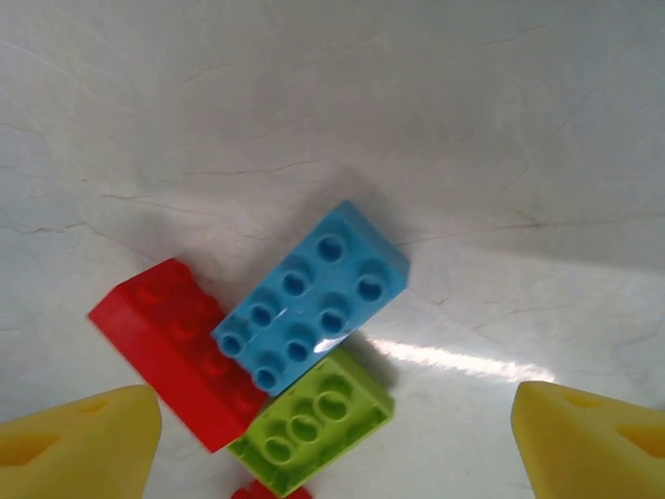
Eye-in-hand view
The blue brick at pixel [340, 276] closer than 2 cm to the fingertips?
no
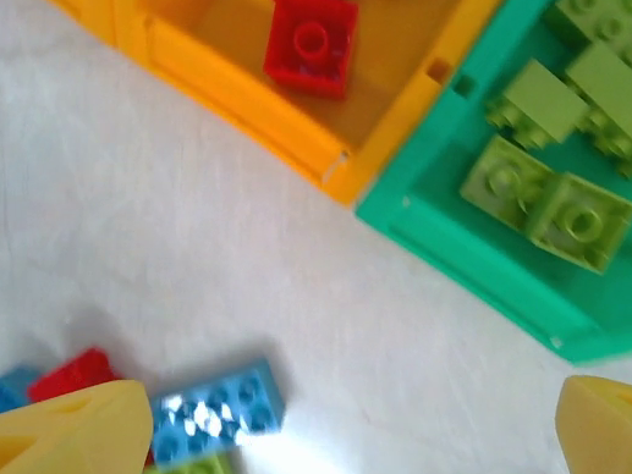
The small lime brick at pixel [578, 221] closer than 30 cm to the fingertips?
yes
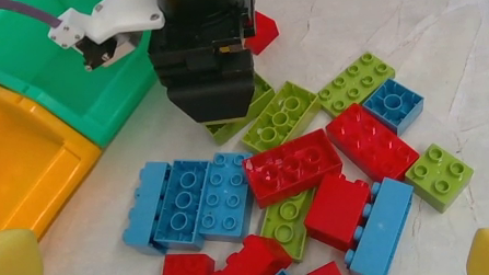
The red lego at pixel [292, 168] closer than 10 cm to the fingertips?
no
